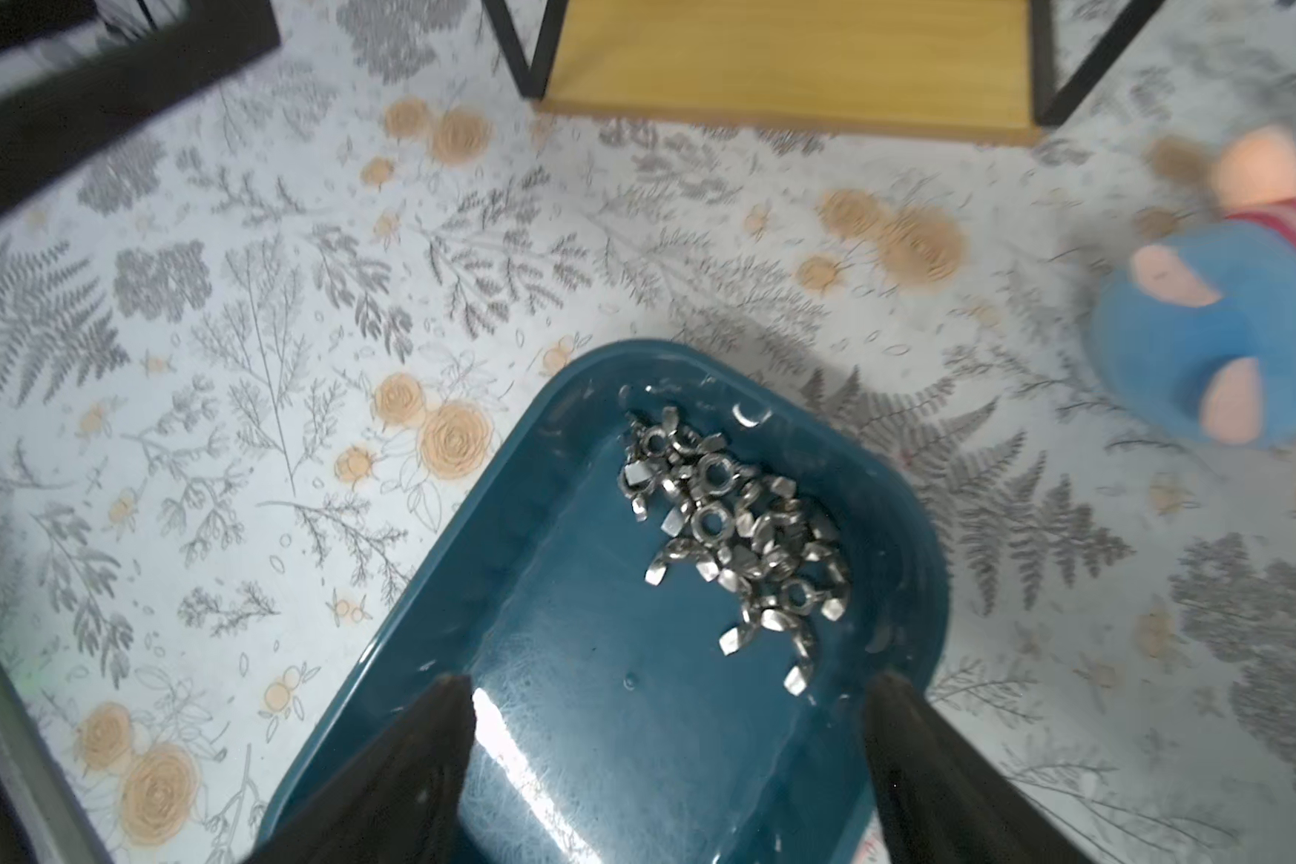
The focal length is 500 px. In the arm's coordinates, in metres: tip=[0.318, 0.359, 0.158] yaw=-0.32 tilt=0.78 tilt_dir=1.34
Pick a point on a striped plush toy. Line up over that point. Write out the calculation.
Striped plush toy: pixel (1235, 320)
Where the gripper would land: (695, 639)
Error right in the image: about 0.196 m
Error up in the image: about 0.107 m
Image right, in the arm's axes = (cos(yaw), sin(yaw)) = (cos(-0.32), sin(-0.32)) = (0.949, -0.315)
Image up, in the arm's axes = (-sin(yaw), cos(yaw)) = (0.315, 0.949)
Move = error right * image right + error up * image up = 0.196 * (0.949, -0.315) + 0.107 * (0.315, 0.949) = (0.220, 0.040) m
New position = tip + move = (0.318, 0.359) + (0.220, 0.040) = (0.538, 0.399) m
Distance to move = sqrt(0.220^2 + 0.040^2) = 0.224 m
Lined up before the move (within 0.02 m)? 0.224 >= 0.02, so no
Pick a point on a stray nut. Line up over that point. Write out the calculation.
Stray nut: pixel (797, 678)
Where the gripper would land: (695, 639)
Error right in the image: about 0.044 m
Error up in the image: about -0.014 m
Image right, in the arm's axes = (cos(yaw), sin(yaw)) = (cos(-0.32), sin(-0.32)) = (0.949, -0.315)
Image up, in the arm's axes = (-sin(yaw), cos(yaw)) = (0.315, 0.949)
Move = error right * image right + error up * image up = 0.044 * (0.949, -0.315) + (-0.014) * (0.315, 0.949) = (0.037, -0.027) m
New position = tip + move = (0.318, 0.359) + (0.037, -0.027) = (0.355, 0.332) m
Distance to move = sqrt(0.037^2 + (-0.027)^2) = 0.046 m
Lined up before the move (within 0.02 m)? 0.046 >= 0.02, so no
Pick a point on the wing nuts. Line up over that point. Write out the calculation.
Wing nuts: pixel (734, 528)
Where the gripper would land: (695, 639)
Error right in the image: about 0.018 m
Error up in the image: about 0.045 m
Image right, in the arm's axes = (cos(yaw), sin(yaw)) = (cos(-0.32), sin(-0.32)) = (0.949, -0.315)
Image up, in the arm's axes = (-sin(yaw), cos(yaw)) = (0.315, 0.949)
Move = error right * image right + error up * image up = 0.018 * (0.949, -0.315) + 0.045 * (0.315, 0.949) = (0.031, 0.037) m
New position = tip + move = (0.318, 0.359) + (0.031, 0.037) = (0.349, 0.396) m
Distance to move = sqrt(0.031^2 + 0.037^2) = 0.048 m
Lined up before the move (within 0.02 m)? 0.048 >= 0.02, so no
